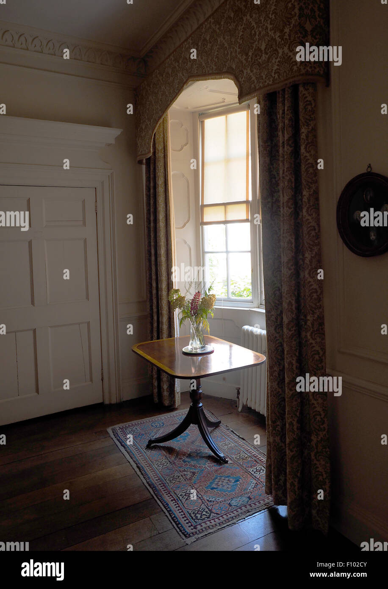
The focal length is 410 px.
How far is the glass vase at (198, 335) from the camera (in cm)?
318.6
